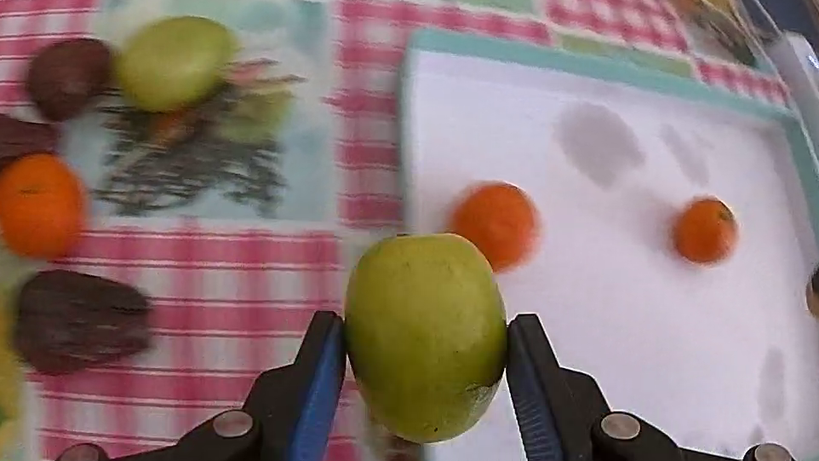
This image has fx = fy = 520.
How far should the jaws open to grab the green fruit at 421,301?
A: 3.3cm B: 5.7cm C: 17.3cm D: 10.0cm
A: 3.3cm
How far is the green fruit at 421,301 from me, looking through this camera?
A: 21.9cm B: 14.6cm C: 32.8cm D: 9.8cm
D: 9.8cm
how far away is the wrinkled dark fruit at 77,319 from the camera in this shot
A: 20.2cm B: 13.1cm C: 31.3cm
B: 13.1cm
